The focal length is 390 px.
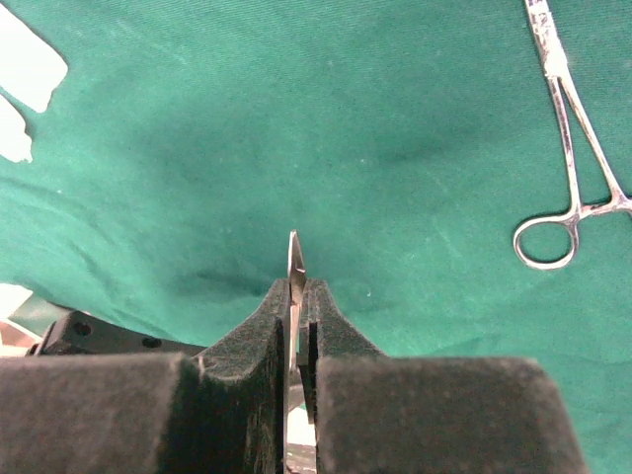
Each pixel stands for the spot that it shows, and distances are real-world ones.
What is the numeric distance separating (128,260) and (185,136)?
0.464 ft

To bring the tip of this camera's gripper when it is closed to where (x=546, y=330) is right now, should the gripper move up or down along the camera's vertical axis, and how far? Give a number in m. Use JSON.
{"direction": "down", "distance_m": 0.028}

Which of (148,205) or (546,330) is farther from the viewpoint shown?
(148,205)

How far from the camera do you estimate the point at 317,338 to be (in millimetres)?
87

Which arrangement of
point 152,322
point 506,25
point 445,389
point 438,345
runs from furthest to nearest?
point 152,322
point 438,345
point 506,25
point 445,389

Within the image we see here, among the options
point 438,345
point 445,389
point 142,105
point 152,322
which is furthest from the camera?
point 152,322

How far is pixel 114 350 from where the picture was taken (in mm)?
191

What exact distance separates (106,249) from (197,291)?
7.6 centimetres

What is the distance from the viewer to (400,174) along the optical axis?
165mm

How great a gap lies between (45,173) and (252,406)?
0.886 ft

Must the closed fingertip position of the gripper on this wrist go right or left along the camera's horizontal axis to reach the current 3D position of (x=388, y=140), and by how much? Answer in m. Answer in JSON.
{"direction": "right", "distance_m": 0.035}

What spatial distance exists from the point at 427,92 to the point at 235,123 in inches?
3.33

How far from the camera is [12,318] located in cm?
35.1

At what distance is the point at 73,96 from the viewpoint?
19.6 cm

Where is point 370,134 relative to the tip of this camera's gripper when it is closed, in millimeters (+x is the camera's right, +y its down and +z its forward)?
(28, -60, 8)

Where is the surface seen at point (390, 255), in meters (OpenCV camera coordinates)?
(0.037, 0.008, 0.198)

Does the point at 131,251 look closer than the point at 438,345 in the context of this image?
No

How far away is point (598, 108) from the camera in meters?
0.124

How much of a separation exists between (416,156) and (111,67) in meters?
0.143

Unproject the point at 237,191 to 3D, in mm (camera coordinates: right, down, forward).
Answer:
(-42, -25, 204)

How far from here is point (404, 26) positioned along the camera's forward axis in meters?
0.126

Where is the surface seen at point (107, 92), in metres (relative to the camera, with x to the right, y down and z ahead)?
(-0.102, -0.071, 0.186)

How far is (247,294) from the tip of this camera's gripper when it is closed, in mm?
127

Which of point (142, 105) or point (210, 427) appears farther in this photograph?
point (142, 105)

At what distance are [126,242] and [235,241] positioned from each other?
0.096 m

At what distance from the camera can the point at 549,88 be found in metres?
0.124

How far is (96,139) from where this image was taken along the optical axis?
21.2 cm
